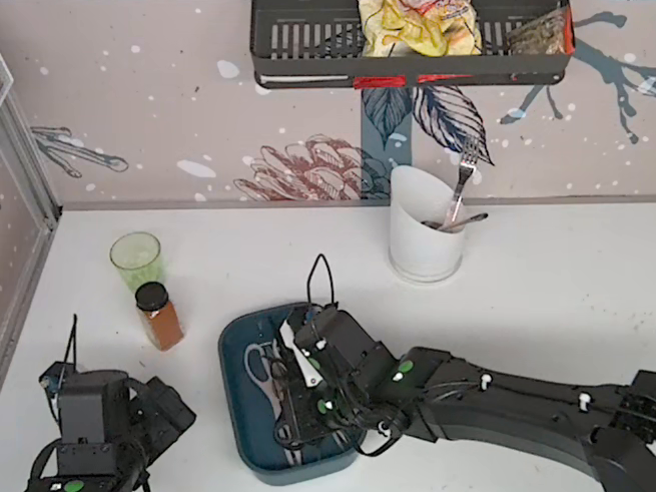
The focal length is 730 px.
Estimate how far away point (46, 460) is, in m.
0.652
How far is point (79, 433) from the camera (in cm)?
64.7
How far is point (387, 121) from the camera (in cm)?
117.5
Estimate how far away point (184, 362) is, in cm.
103.0
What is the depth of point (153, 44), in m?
1.059
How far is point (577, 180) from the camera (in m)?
1.247
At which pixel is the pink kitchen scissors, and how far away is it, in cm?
(261, 360), 101.7 cm
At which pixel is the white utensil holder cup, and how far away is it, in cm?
(420, 242), 101.0 cm
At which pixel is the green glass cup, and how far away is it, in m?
(139, 257), 1.116 m
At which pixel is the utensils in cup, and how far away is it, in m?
(452, 221), 1.089 m
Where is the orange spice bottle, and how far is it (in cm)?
(160, 316), 100.3 cm
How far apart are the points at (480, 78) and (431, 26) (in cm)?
8.8
